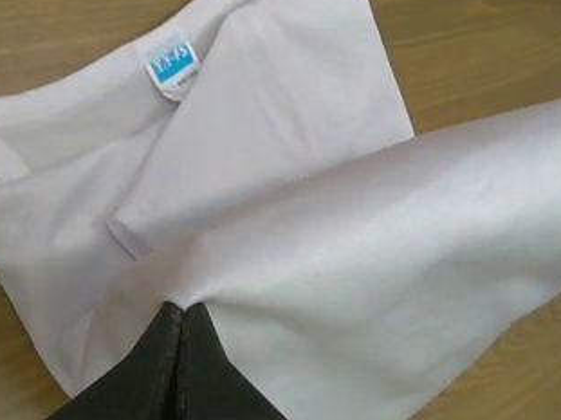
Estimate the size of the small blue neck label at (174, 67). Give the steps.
Physical span: about 2.3 cm
Edges: (162, 44), (186, 91)
Span in the image = sqrt((186 - 162)^2 + (91 - 44)^2) = 53 px
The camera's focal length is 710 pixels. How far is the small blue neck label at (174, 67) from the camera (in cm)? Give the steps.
Depth = focal length * physical span / span in the image = 710 * 2.3 / 53 = 30.8 cm
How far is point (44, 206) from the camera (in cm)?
25.9
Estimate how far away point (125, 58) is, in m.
0.297
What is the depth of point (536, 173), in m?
0.176
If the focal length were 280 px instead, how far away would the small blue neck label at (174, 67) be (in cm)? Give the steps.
Depth = focal length * physical span / span in the image = 280 * 2.3 / 53 = 12.2 cm
